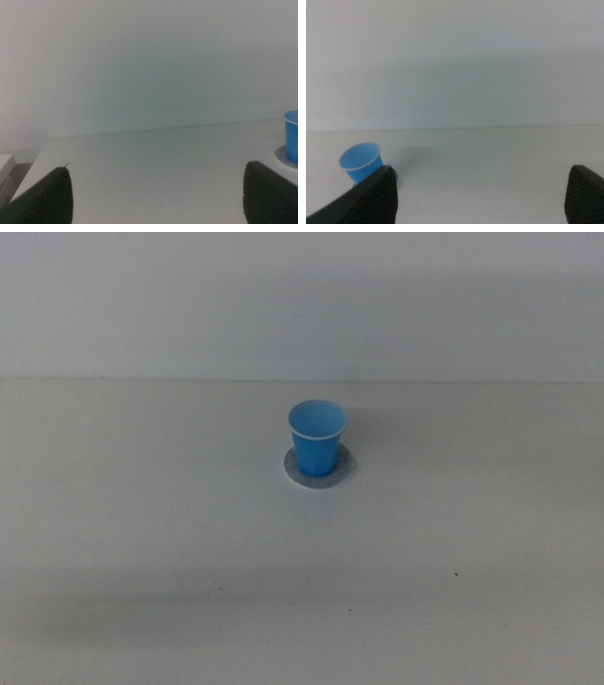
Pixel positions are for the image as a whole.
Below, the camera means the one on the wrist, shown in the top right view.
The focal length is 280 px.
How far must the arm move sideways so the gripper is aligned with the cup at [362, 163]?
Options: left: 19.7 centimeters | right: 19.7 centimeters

left: 19.7 centimeters

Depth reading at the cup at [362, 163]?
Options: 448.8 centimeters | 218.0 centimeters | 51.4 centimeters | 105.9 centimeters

51.4 centimeters

